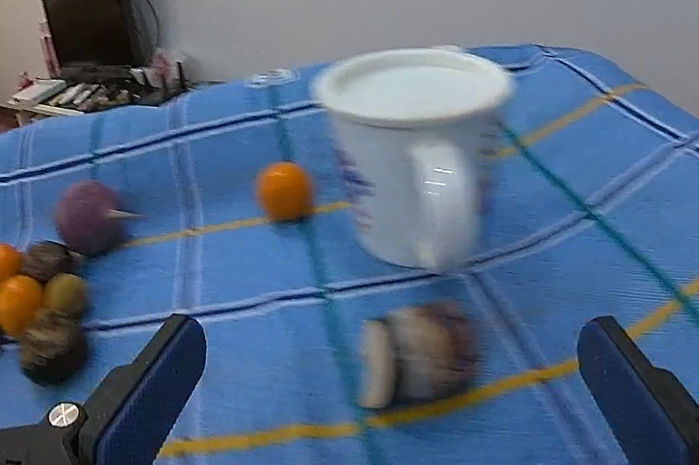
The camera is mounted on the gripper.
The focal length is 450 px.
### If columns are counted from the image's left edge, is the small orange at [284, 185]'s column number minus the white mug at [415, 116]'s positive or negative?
Negative

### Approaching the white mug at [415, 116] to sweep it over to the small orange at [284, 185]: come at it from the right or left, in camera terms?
Right

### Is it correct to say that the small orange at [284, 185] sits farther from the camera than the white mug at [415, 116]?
Yes

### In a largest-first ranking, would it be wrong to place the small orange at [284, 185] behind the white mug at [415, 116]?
No

